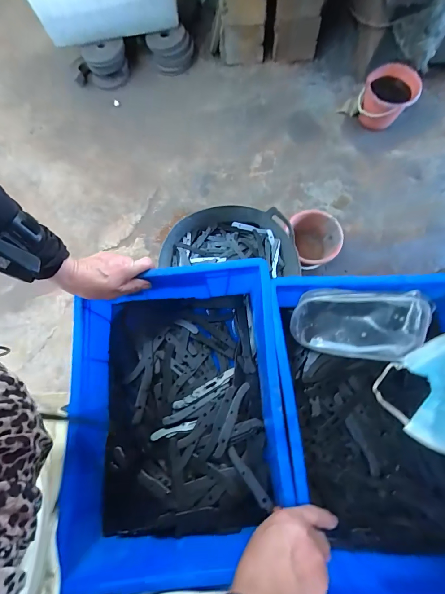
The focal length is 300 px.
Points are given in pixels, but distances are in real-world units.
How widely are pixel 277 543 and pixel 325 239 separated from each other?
1.084 m

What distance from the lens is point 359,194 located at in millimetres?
1347

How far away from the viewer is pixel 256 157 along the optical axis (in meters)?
1.384

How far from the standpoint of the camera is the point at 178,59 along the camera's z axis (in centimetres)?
144.9

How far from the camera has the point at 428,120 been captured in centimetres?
144.9

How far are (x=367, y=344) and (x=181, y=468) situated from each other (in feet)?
1.157

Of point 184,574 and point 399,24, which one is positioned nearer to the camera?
point 184,574

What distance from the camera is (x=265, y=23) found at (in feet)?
4.322

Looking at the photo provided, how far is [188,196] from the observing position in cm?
134.3

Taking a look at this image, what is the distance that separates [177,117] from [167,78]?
0.232 m

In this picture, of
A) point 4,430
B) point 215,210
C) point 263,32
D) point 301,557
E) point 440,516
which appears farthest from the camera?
point 263,32

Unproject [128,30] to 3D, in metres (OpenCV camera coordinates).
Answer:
(-0.444, -1.250, 1.372)

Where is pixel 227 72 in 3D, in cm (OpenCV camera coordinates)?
(2.4, -121.4, 159.7)

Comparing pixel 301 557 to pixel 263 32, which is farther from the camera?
pixel 263 32

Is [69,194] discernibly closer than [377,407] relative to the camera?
No

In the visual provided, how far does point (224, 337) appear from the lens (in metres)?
0.556

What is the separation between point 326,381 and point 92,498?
40.6cm

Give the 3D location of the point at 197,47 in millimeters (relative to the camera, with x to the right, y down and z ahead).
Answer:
(-134, -1332, 1572)

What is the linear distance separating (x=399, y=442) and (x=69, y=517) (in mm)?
504

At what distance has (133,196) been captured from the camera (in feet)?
4.425

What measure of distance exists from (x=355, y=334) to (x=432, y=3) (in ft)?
4.668

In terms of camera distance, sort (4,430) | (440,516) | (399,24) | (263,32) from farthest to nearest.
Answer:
(263,32) > (399,24) > (440,516) > (4,430)

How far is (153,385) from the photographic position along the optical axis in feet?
1.708
